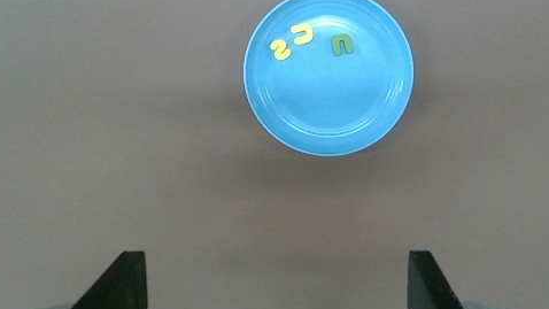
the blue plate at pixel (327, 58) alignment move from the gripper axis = 0.035m to the right, then 0.071m up
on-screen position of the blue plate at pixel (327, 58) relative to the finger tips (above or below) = above
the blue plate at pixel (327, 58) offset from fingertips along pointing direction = 0.375m
